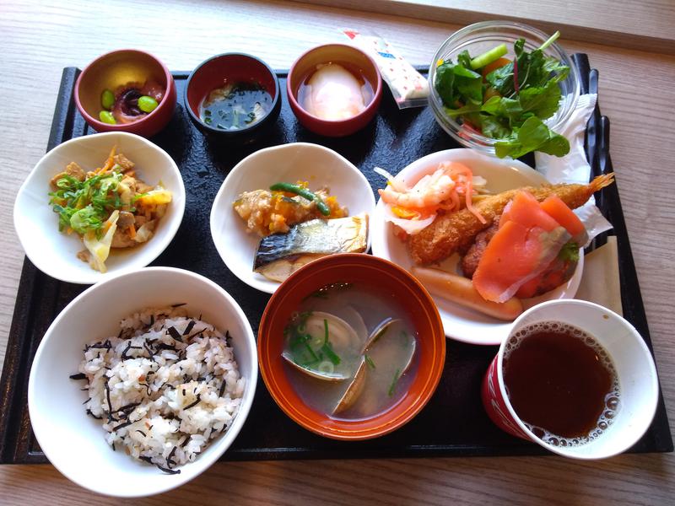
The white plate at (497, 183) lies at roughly 17 inches from the camera.
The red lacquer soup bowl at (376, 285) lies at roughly 15 inches from the camera.
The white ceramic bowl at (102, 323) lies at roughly 14 inches from the camera.
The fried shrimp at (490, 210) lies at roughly 16 inches from the camera.
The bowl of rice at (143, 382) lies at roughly 14 inches from the camera.
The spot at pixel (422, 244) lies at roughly 16 inches from the camera.
